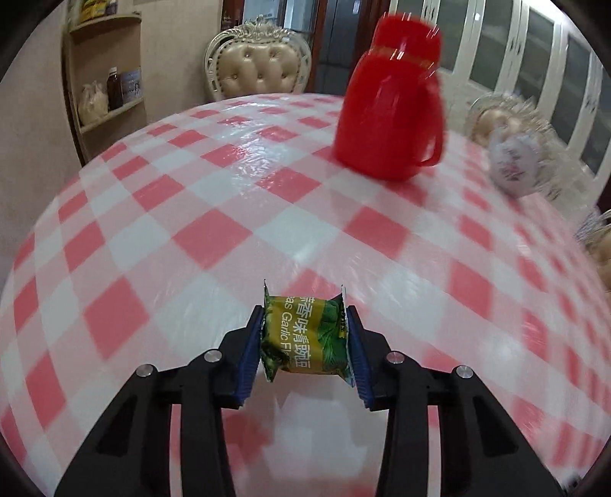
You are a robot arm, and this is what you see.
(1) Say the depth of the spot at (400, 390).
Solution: about 6.1 cm
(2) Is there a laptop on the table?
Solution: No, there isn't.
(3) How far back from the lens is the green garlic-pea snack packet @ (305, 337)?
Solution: about 10.3 cm
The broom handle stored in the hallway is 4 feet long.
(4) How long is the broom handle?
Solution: 4 feet
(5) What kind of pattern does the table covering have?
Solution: It has a red and white checked pattern.
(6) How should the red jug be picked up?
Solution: Grip it by its side handle and keep it upright in case there is liquid inside.
